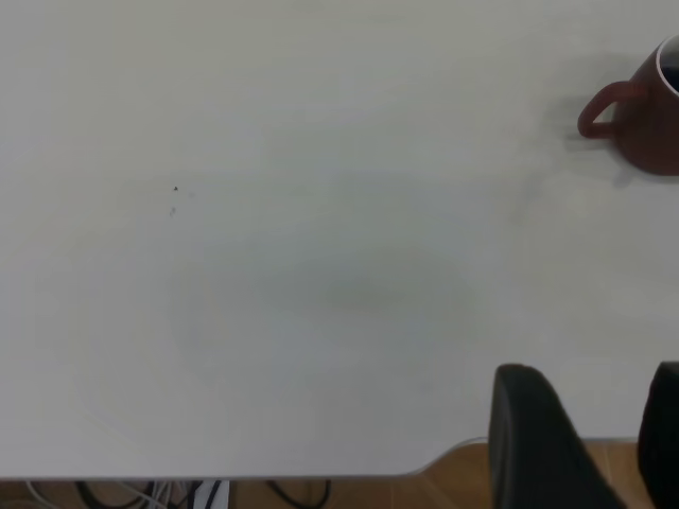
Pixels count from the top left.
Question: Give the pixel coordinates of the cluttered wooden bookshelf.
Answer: Not visible

Question: Find a red cup and give the pixel.
Answer: <647, 117>

